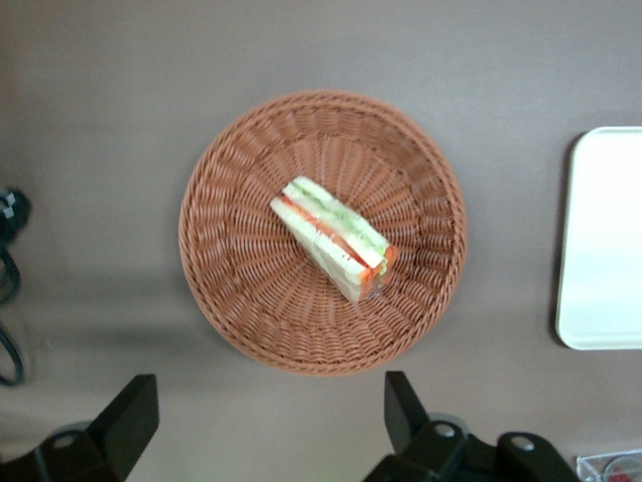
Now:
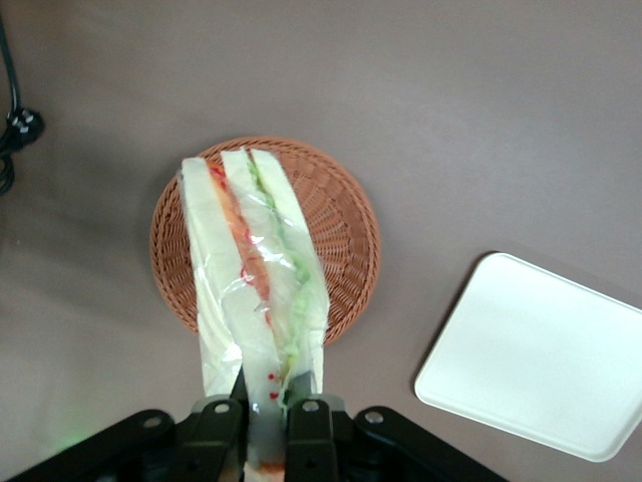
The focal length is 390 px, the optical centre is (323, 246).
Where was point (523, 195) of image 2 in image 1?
[591, 51]
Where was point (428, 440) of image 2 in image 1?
on the gripper
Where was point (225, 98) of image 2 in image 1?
[208, 89]
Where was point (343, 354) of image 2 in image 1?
[457, 329]
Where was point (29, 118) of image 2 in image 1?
[10, 197]
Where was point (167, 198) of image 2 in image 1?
[187, 219]
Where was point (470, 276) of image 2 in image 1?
[569, 173]
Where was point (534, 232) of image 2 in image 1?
[623, 89]
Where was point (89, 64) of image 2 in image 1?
[52, 115]
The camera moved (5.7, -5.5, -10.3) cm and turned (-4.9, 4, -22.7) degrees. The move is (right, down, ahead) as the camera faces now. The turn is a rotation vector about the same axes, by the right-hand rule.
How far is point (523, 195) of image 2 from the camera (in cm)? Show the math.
Match in image 1: (591, 51)
Lens distortion: small
With the camera's turn undone = (591, 51) rotated by (4.9, -4, 22.7) degrees = (620, 133)
Disparity in x = 620 - 523 = 97 px
Pixels from centre = 620 - 323 = 297 px
Depth = (focal length * move right - pixels from centre * move ahead) / disparity = (390 * 5.7 - 297 * (-10.3)) / 97 = (2223 - (-3059.1)) / 97 = 5282.1 / 97 = 54.5 cm
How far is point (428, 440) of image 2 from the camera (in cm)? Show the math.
Match in image 1: it moves with the camera, so can't triangulate
Estimated depth ~ 10.0 cm
